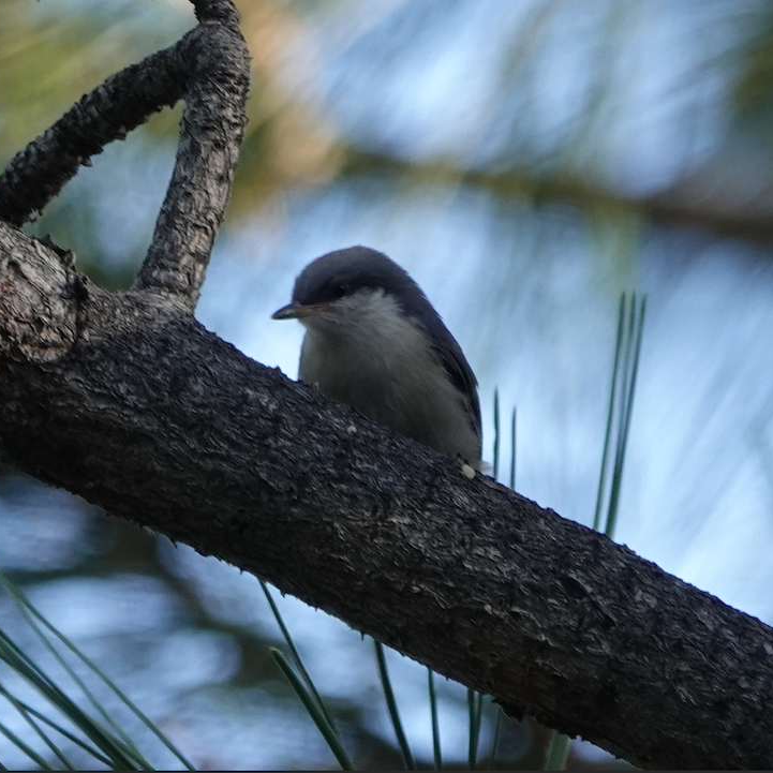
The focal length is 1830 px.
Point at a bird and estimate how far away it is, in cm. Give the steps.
Position in the image: (386, 350)
Opposite edges: (309, 265), (481, 469)
Apparent size = sqrt((481 - 309)^2 + (469 - 265)^2) = 267 px
Real size ≈ 8.0 cm
Distance from the camera = focal length * real size / apparent size = 1830 * 8.0 / 267 = 54.8 cm
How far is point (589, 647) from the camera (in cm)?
36.3
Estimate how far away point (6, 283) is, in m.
0.351
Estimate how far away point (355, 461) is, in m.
0.370
